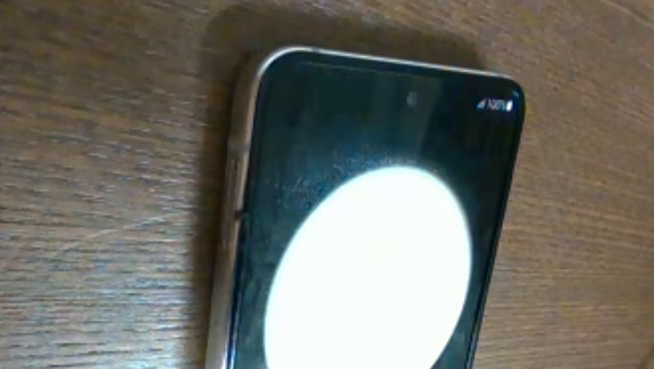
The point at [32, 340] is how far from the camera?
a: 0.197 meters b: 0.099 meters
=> b: 0.099 meters
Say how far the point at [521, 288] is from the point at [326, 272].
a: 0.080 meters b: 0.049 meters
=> a: 0.080 meters
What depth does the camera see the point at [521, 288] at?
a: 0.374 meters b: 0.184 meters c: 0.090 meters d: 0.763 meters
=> b: 0.184 meters
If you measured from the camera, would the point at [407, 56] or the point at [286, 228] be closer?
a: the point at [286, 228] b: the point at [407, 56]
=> a: the point at [286, 228]
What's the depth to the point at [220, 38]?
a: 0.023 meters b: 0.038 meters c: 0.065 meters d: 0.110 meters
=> d: 0.110 meters
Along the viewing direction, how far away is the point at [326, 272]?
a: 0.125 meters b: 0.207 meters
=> a: 0.125 meters
